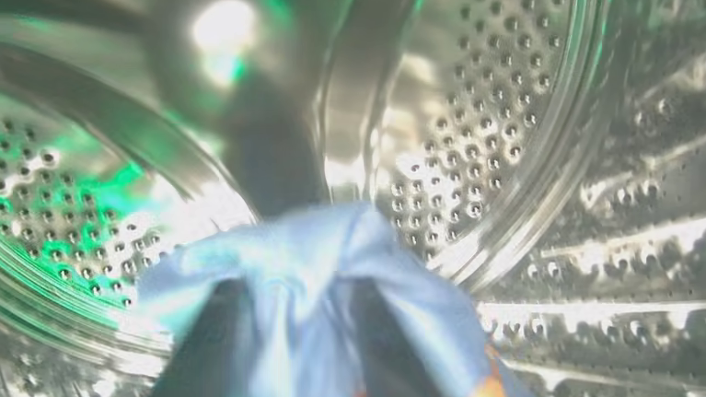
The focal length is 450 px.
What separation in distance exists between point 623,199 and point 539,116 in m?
0.074

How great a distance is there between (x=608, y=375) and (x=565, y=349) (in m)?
0.031

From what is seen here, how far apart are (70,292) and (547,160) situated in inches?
14.70

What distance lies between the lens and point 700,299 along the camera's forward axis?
23.9cm

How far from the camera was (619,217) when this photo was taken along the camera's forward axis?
0.297 meters

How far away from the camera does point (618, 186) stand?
0.994 feet

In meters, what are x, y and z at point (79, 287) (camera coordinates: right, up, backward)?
(-0.217, -0.071, -0.335)

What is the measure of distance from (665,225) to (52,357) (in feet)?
1.356

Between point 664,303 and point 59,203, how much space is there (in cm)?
39.4

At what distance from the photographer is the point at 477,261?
1.169 ft

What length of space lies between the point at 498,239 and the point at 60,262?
1.107 ft

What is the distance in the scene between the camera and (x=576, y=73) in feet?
1.012

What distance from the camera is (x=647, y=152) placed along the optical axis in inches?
11.43

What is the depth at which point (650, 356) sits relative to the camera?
9.79 inches

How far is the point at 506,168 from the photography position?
0.332 metres

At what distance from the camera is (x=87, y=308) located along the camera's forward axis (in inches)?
13.33

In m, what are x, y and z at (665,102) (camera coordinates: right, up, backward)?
(0.183, 0.056, -0.282)

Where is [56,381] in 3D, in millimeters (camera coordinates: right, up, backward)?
(-213, -133, -299)
